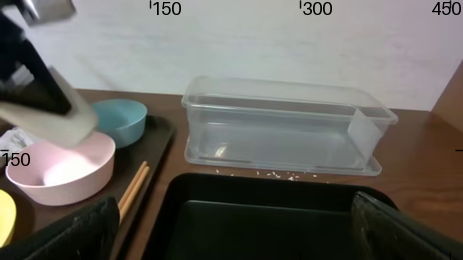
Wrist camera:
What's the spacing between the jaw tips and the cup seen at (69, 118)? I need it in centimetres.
24.5cm

